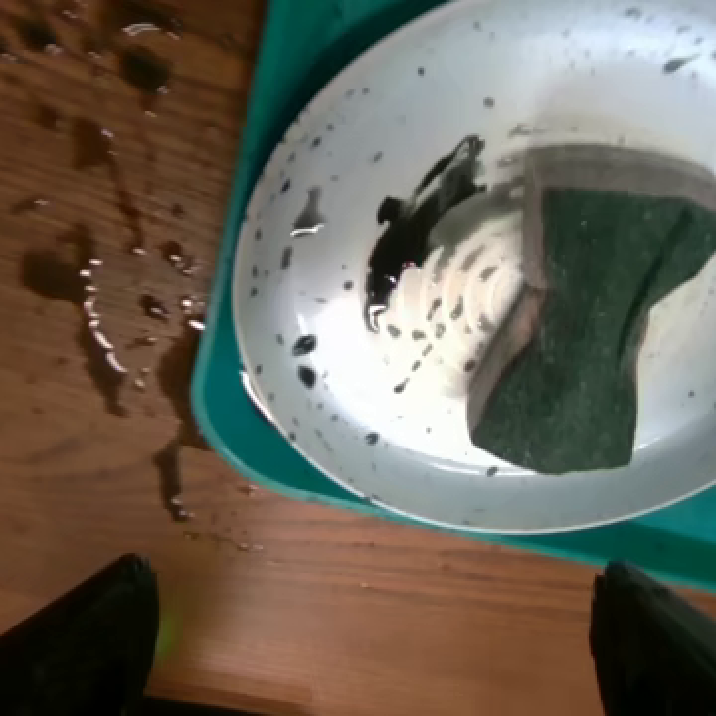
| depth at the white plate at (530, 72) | 6 inches |
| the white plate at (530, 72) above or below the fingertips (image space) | above |
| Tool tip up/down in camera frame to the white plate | up |
